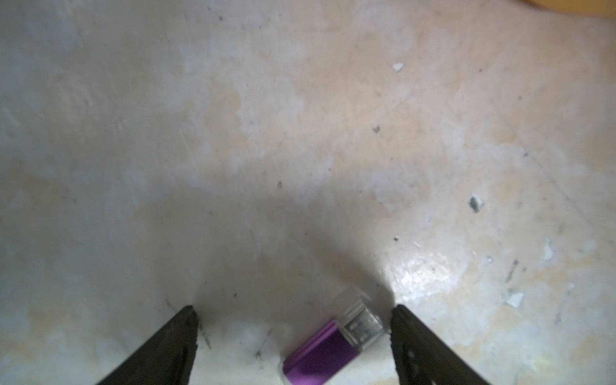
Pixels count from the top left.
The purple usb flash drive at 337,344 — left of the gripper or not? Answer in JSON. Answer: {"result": false}
